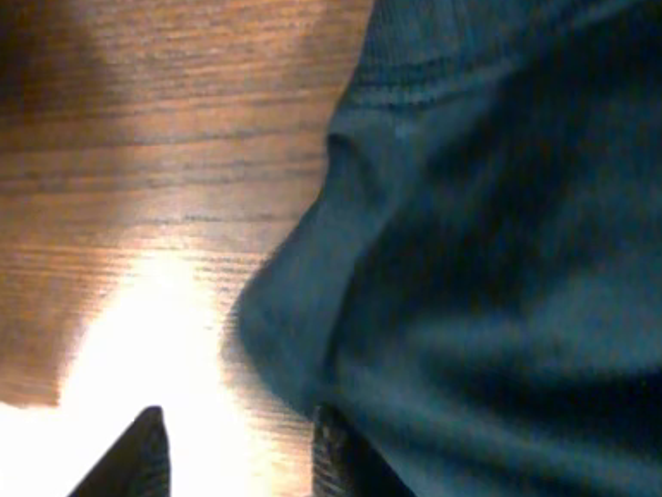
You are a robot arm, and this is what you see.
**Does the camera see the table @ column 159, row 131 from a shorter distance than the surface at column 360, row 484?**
no

